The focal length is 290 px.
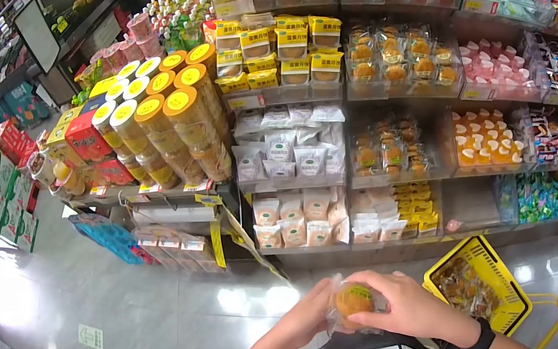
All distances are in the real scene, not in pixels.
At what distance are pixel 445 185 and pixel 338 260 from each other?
0.570 metres

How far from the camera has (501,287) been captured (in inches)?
32.43

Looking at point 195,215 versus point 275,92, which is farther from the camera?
point 195,215

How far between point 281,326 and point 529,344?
1522 millimetres

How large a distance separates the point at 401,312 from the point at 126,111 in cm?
66.4

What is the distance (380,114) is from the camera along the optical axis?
0.842m

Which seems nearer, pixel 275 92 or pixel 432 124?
pixel 275 92

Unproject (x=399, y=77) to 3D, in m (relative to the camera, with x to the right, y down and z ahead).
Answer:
(0.268, -0.228, 0.605)

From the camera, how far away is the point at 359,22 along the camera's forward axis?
2.319 feet

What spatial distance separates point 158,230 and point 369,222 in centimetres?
75.8

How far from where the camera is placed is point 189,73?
62.6cm

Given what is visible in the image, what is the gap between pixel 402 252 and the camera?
3.959 feet

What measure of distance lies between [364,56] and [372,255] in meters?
0.888

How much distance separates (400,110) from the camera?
809 millimetres

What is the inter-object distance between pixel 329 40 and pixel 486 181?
0.779 meters

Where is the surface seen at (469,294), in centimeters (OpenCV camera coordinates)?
(73.9, 49.0, 91.1)

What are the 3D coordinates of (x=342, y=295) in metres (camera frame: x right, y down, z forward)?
(0.079, 0.160, 0.356)

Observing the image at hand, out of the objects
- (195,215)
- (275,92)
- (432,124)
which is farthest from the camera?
(195,215)

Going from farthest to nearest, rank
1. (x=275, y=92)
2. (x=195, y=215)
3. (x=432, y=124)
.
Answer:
(x=195, y=215) → (x=432, y=124) → (x=275, y=92)

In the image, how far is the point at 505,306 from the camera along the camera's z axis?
81.4cm

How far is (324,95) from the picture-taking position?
696 millimetres

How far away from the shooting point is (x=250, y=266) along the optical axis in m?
1.441
